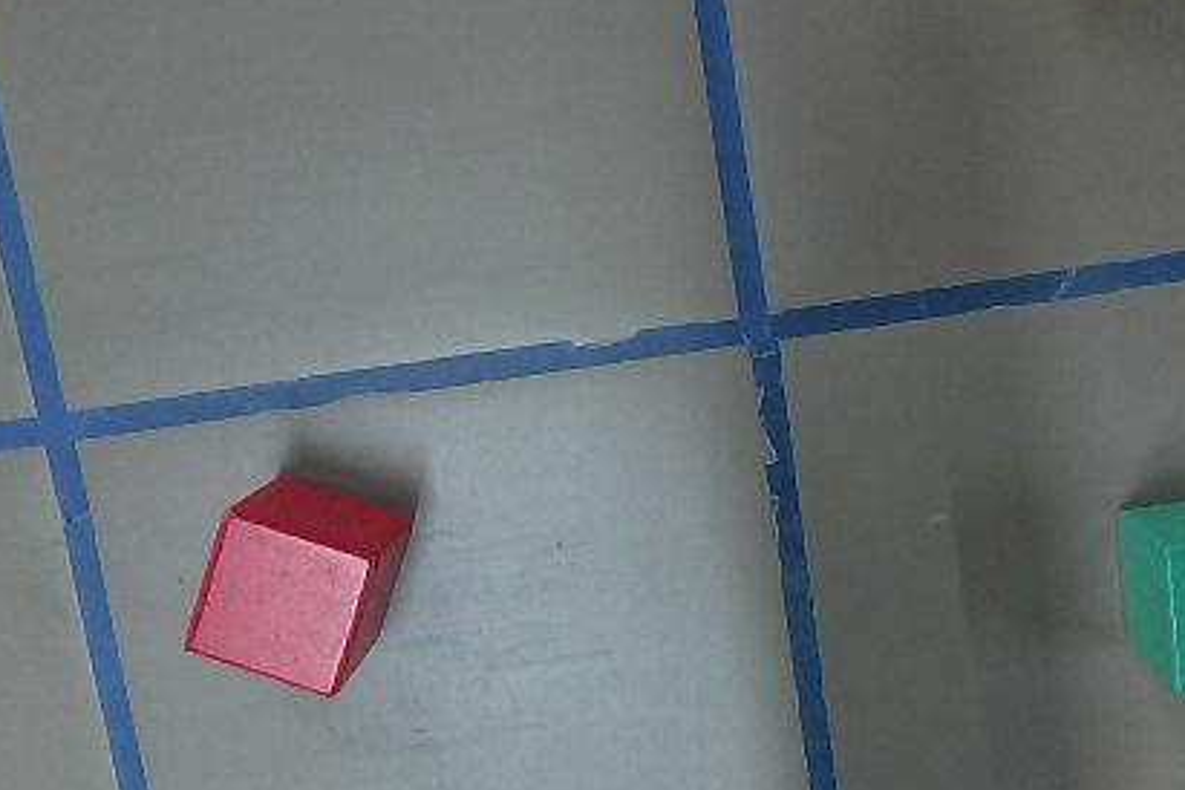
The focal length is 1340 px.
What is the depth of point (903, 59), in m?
0.438
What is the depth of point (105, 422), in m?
0.453
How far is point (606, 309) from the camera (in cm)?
44.9
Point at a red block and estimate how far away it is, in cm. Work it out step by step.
Location: (295, 595)
Edges: (267, 677), (329, 491)
Size in pixels = √((329 − 267)² + (677 − 491)²) = 196 px
True size ≈ 6.5 cm
Depth = focal length × true size / size in pixels = 1340 × 6.5 / 196 = 44.4 cm
